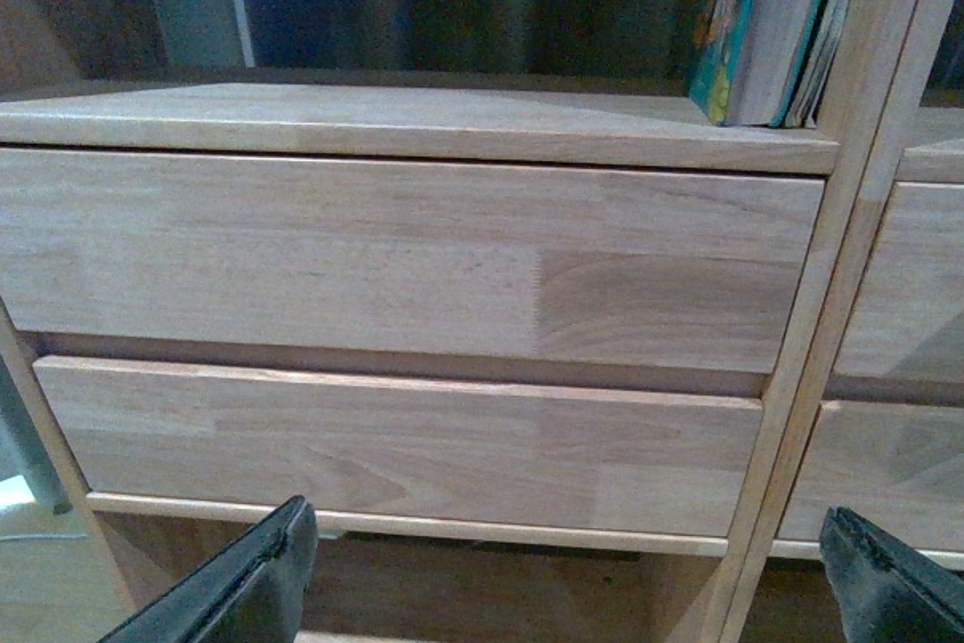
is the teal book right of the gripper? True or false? True
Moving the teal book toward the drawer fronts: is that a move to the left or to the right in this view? left
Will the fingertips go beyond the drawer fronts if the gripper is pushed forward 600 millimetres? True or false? True
